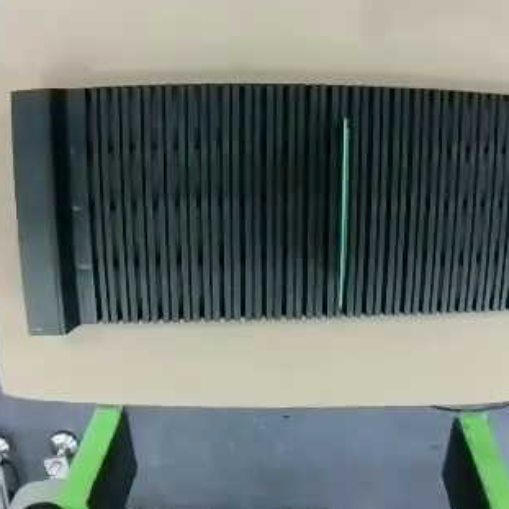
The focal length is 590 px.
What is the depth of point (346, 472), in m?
1.565
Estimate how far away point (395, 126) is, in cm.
42.4
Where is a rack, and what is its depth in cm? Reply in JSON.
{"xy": [198, 205], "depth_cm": 42.4}
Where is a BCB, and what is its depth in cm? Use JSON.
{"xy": [342, 213], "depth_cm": 43.6}
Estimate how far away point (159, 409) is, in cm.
146.5
